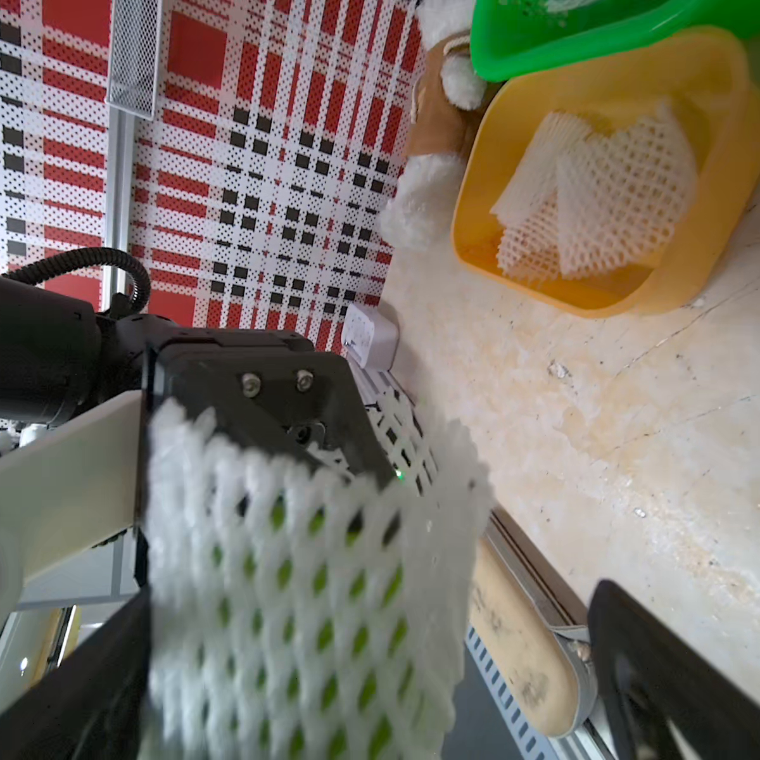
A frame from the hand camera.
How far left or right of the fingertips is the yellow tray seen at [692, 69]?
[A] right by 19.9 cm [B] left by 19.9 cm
[A]

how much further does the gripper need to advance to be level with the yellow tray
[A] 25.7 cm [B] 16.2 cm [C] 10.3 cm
[A]

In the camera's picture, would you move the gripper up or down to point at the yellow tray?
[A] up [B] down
[A]

